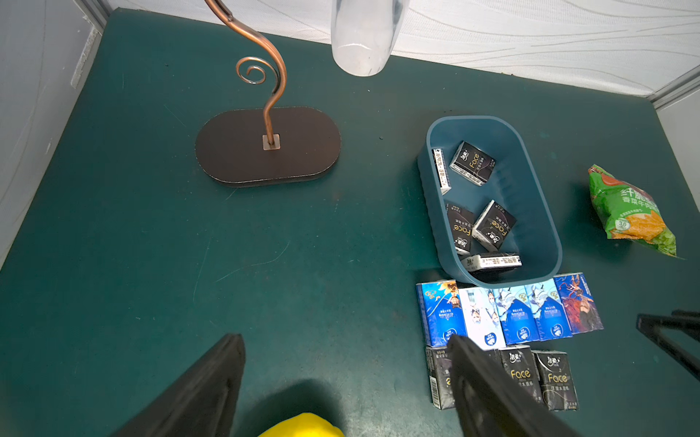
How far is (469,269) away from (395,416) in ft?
0.667

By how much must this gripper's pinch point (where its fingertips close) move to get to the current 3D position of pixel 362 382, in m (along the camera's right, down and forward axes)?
(0.020, 0.153, 0.216)

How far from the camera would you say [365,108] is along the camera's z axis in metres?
0.437

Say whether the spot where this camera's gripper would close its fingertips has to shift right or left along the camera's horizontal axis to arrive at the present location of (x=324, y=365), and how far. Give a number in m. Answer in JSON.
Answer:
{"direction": "left", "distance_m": 0.028}

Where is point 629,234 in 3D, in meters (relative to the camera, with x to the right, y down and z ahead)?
(0.433, 0.032, 0.374)

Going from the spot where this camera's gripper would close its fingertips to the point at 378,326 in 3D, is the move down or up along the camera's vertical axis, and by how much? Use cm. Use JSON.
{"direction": "down", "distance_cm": 9.5}

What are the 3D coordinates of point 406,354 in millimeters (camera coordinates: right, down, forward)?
(80, 178, 327)

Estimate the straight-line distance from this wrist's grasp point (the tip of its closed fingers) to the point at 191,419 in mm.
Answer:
51

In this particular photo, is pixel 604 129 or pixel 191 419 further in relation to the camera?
pixel 604 129

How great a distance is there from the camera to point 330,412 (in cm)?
29.8

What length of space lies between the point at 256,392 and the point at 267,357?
0.037m

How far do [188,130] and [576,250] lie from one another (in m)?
0.654

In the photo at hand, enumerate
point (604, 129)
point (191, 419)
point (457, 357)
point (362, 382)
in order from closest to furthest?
1. point (191, 419)
2. point (457, 357)
3. point (362, 382)
4. point (604, 129)

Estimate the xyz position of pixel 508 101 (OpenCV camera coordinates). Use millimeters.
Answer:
(321, -206, 487)

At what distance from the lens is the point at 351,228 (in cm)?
36.9

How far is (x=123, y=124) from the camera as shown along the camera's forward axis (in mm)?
372

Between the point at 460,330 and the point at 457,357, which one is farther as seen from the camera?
the point at 460,330

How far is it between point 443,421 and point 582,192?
1.436ft

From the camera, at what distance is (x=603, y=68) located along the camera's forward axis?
49.9 centimetres

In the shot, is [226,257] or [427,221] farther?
[427,221]

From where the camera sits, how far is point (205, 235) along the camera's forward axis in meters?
0.340

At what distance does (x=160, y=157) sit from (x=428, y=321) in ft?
1.440

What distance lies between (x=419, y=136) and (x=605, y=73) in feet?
1.437

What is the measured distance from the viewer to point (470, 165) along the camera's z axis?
39.5cm

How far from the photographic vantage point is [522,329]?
329 millimetres

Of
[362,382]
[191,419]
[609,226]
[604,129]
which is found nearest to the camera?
[191,419]

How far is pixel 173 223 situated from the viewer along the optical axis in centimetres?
33.9
